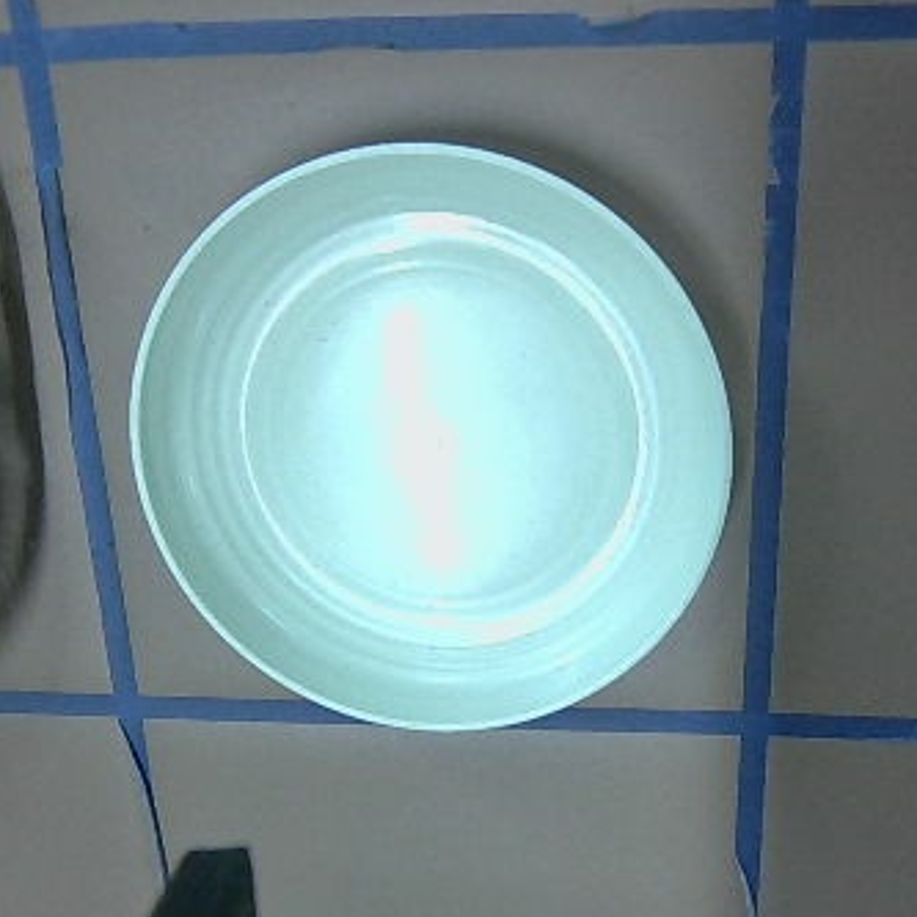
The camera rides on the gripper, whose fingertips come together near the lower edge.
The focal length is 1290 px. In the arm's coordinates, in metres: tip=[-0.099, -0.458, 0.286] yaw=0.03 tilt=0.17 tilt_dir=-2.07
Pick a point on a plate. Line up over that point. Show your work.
Plate: pixel (430, 406)
Going straight down, the gripper lands at: (672, 390)
Gap right in the image ≈ -0.080 m
Gap up in the image ≈ -0.008 m
Image right, in the arm's axes = (cos(yaw), sin(yaw)) = (cos(0.03), sin(0.03)) = (1.000, 0.030)
Image up, in the arm's axes = (-sin(yaw), cos(yaw)) = (-0.030, 1.000)
Move = gap right * image right + gap up * image up = -0.080 * (1.000, 0.030) + (-0.008) * (-0.030, 1.000) = (-0.080, -0.010) m
Goal = tip + move = (-0.099, -0.458) + (-0.080, -0.010) = (-0.179, -0.468) m
Length of the move = sqrt((-0.080)^2 + (-0.010)^2) = 0.081 m
Lined up before the move (within 0.02 m)? 0.081 >= 0.02, so no
